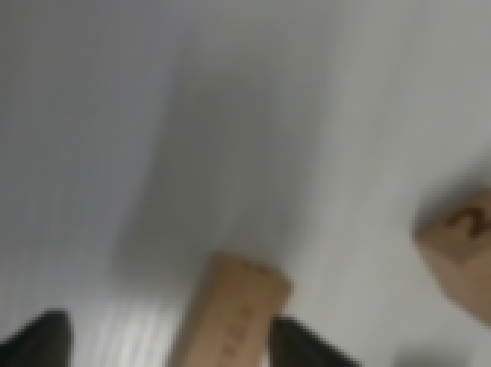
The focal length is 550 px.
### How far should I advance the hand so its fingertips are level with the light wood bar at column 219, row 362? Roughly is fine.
About 1cm.

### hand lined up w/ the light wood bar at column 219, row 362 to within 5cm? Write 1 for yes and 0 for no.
1

